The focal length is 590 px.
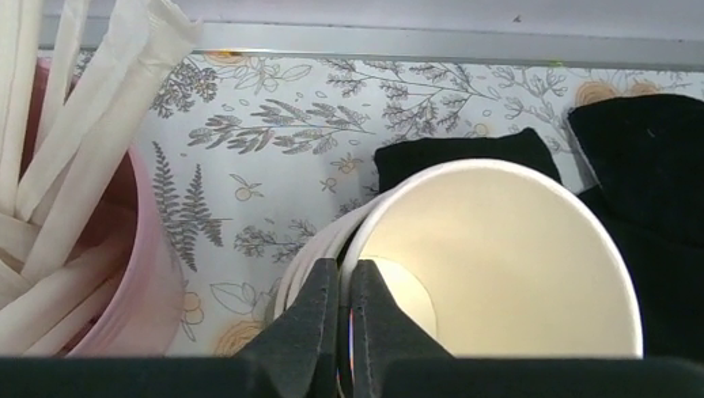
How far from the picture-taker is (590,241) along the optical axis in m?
0.165

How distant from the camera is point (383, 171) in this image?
1.019 ft

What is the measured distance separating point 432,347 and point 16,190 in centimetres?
17.3

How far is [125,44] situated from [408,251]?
11.7 cm

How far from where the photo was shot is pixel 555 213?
16.8cm

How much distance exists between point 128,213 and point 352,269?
132 millimetres

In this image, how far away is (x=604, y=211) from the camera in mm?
361

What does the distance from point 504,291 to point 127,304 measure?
119 millimetres

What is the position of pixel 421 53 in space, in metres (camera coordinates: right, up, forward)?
(0.048, 0.099, 0.395)

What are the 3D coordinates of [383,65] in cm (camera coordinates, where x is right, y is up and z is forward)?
(2.1, 8.7, 38.3)

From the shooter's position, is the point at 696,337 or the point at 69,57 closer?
the point at 69,57

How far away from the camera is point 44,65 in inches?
6.73

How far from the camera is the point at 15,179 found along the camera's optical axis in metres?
0.199

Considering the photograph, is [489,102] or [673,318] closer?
[673,318]

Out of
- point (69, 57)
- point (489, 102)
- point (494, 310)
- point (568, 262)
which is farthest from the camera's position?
point (489, 102)

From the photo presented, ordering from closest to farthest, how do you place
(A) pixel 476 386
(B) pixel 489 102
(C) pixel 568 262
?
(A) pixel 476 386 → (C) pixel 568 262 → (B) pixel 489 102

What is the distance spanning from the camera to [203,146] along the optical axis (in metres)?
0.340

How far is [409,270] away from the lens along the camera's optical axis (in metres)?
0.218

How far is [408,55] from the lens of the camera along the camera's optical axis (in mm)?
393

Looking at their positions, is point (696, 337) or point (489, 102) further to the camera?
point (489, 102)

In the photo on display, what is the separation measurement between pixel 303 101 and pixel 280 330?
0.279 metres

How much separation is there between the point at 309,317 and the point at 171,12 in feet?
0.246

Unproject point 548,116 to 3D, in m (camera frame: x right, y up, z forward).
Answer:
(0.134, 0.056, 0.395)
